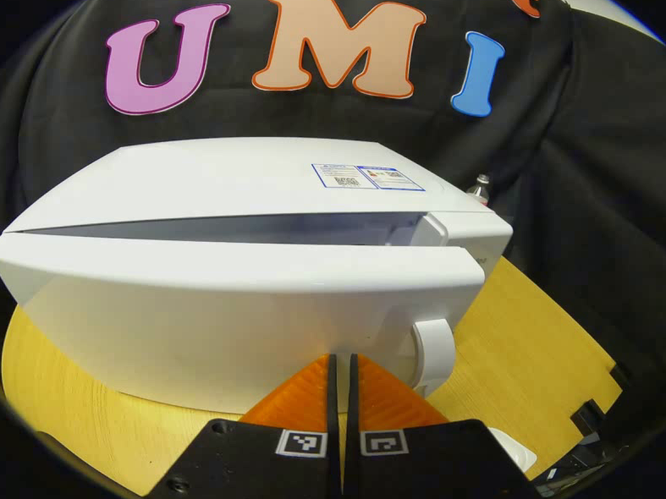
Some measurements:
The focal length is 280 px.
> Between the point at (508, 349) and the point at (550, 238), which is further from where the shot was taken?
the point at (550, 238)
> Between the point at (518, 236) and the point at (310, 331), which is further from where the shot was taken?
the point at (518, 236)
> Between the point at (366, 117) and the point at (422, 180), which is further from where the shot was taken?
the point at (366, 117)
